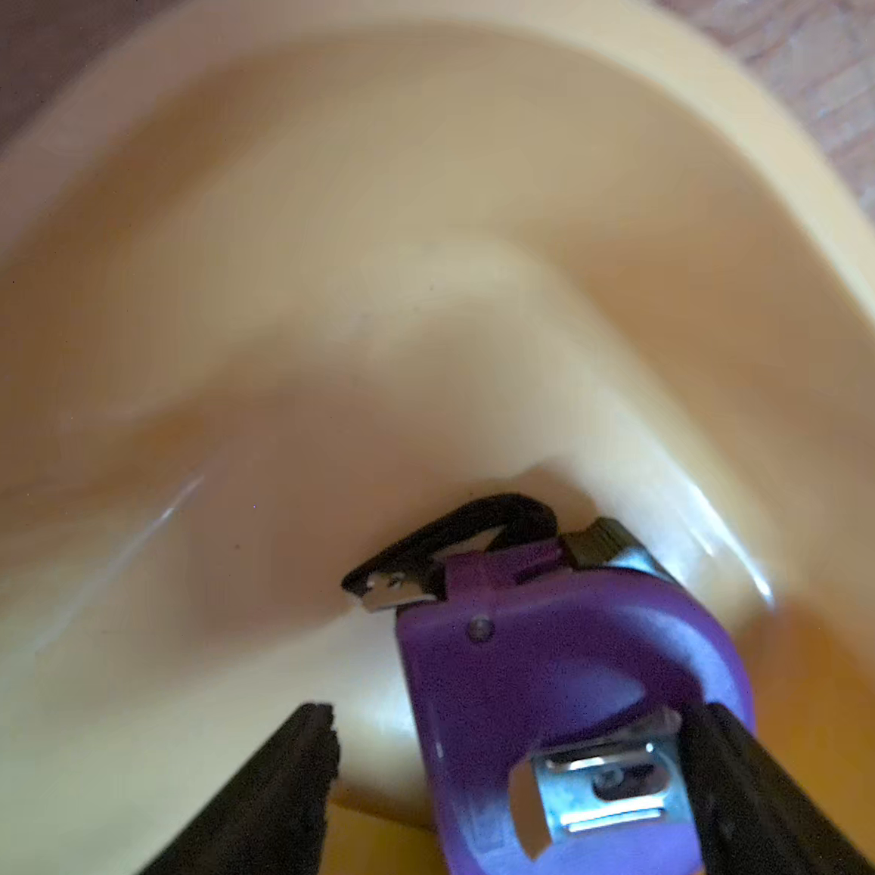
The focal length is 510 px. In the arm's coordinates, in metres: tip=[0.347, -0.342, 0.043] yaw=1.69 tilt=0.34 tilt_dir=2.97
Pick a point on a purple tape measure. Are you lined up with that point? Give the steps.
Purple tape measure: pixel (553, 668)
Going straight down, the gripper lands at: (499, 730)
Offset right in the image: about 0.009 m
Offset up in the image: about 0.015 m
Image right, in the arm's axes = (cos(yaw), sin(yaw)) = (cos(1.69), sin(1.69)) = (-0.119, 0.993)
Image up, in the arm's axes = (-sin(yaw), cos(yaw)) = (-0.993, -0.119)
Move = offset right * image right + offset up * image up = 0.009 * (-0.119, 0.993) + 0.015 * (-0.993, -0.119) = (-0.016, 0.007) m
Target = tip + move = (0.347, -0.342) + (-0.016, 0.007) = (0.331, -0.335) m
Length of the move = sqrt((-0.016)^2 + 0.007^2) = 0.017 m
Lined up (within 0.02 m)? 0.017 < 0.02, so yes
